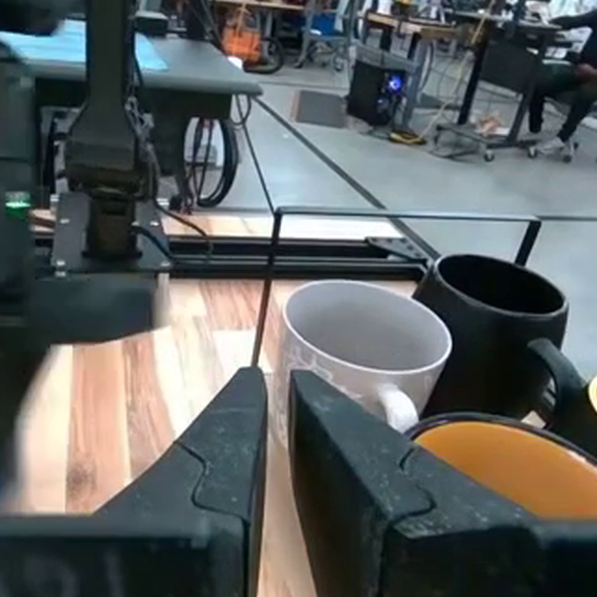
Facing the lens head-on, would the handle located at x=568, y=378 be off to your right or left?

Left

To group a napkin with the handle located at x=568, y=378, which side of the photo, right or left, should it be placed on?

Right

